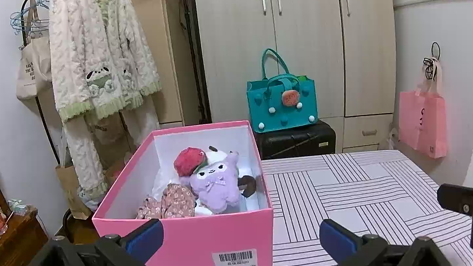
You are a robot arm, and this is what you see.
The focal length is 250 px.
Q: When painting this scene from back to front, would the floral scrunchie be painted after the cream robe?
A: yes
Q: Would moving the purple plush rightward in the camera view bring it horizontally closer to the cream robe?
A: no
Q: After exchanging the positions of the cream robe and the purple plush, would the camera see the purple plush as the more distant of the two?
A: yes
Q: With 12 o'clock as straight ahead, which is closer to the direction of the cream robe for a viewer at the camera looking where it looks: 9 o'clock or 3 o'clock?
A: 9 o'clock
